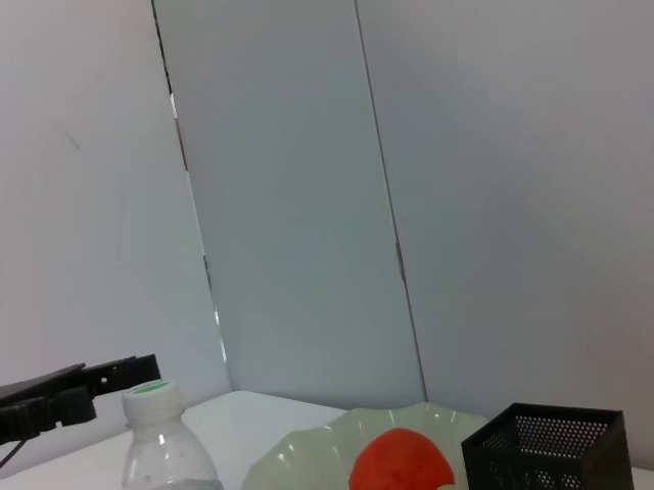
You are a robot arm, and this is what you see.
Q: how far is it pixel [532, 206] to the bottle at [158, 449]
Measure in meters. Leave out the unit.
A: 0.399
Q: does the camera sit more than 0.2 m from the bottle at [158, 449]
(Y/N)
A: Y
Q: What's the distance to pixel [115, 69] from the camera position? Measure in meters. Leave out the unit.
A: 0.943
Q: Estimate the depth separation of pixel [196, 263] relative to pixel [485, 275]. Measure in meters. Leave out the unit.
A: 0.367
